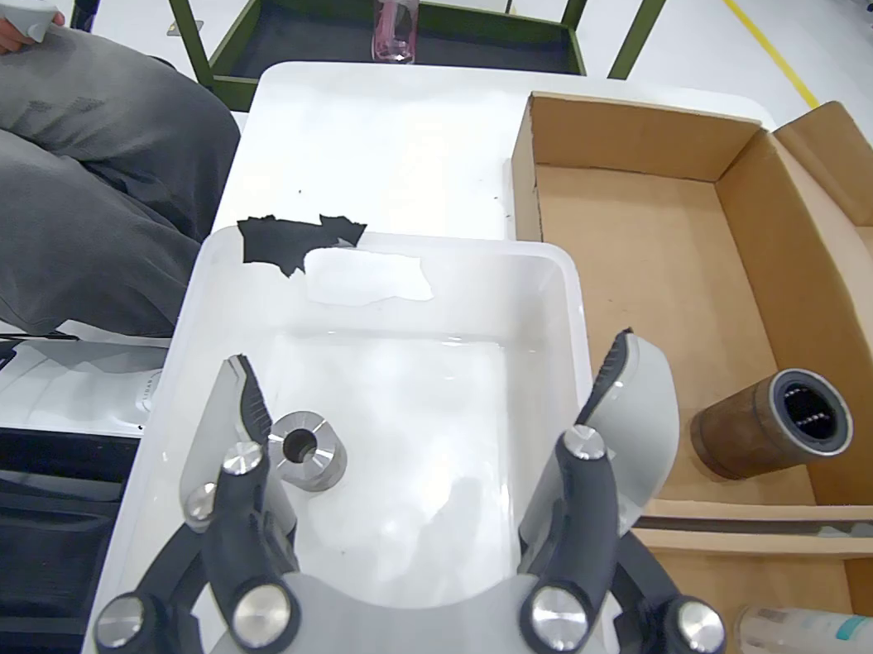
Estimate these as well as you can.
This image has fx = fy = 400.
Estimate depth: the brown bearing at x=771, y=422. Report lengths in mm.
About 207 mm.
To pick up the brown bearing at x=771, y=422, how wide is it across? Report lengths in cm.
Probably around 5.2 cm.
